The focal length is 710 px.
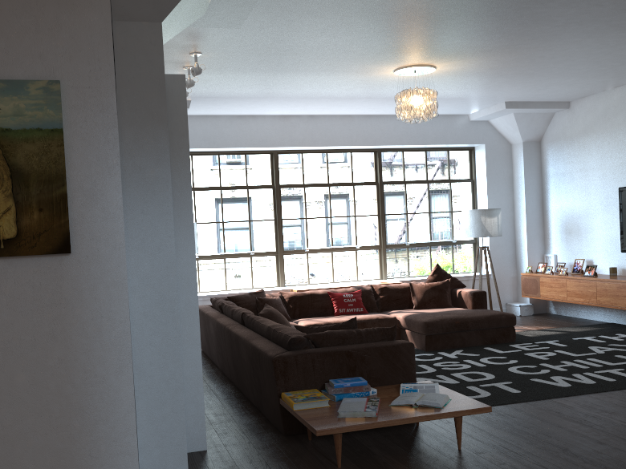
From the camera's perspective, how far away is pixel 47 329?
2.49 metres

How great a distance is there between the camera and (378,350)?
4.96 m

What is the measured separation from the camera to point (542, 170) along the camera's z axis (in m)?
10.5

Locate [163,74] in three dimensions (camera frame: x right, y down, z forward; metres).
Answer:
(-0.81, -0.86, 3.87)

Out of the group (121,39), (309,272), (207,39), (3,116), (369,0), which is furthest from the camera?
(309,272)

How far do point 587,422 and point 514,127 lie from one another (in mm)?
6302

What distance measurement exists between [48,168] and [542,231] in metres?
9.14

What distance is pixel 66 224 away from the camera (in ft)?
8.14

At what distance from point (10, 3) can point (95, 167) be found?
0.62 meters

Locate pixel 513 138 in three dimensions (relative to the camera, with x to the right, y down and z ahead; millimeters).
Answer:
(2958, -1421, 10548)

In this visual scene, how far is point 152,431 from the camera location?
3.83 metres

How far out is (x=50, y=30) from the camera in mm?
2506

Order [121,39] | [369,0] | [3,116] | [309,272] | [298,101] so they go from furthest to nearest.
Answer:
[309,272] > [298,101] > [369,0] > [121,39] > [3,116]

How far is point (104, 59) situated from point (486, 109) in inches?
323

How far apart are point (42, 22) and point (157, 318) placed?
1.80 metres

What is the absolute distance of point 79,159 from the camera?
8.29ft

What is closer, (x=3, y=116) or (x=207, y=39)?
(x=3, y=116)

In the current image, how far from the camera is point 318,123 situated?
32.4ft

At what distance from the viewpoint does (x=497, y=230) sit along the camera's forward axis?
9938mm

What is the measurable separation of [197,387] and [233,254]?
211 inches

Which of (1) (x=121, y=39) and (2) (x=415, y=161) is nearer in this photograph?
(1) (x=121, y=39)

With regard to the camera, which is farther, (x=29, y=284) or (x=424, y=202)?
(x=424, y=202)

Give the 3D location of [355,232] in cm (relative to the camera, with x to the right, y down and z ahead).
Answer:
(61, -3, 1038)
